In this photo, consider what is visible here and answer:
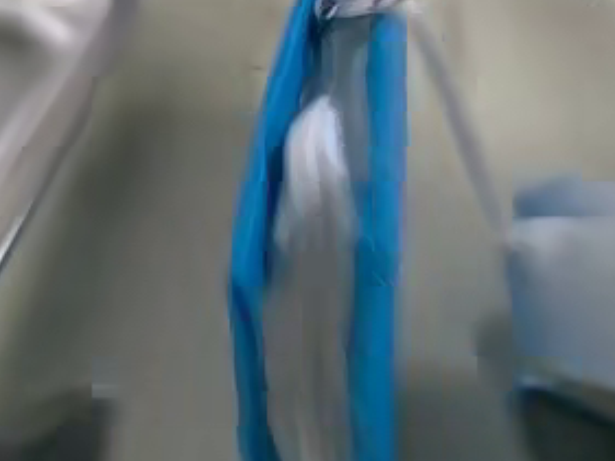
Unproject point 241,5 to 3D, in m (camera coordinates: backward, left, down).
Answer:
(-0.331, 0.025, -0.084)

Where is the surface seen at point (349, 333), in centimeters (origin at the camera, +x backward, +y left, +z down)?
(-10.5, -0.5, 1.3)

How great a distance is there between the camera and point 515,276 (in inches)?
9.07

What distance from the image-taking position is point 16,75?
272mm

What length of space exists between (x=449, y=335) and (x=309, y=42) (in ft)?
0.349

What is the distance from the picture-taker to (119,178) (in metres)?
0.237

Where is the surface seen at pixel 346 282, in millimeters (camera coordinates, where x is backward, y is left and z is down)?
(-103, -5, 6)

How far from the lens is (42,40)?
288 millimetres

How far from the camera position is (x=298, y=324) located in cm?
10.7

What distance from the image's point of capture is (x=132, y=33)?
30.4 cm

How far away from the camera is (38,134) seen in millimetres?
239

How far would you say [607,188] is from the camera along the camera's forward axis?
0.271 metres

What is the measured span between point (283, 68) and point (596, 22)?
27.9 centimetres

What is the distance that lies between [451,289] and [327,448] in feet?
0.383

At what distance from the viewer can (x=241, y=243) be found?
0.105 m
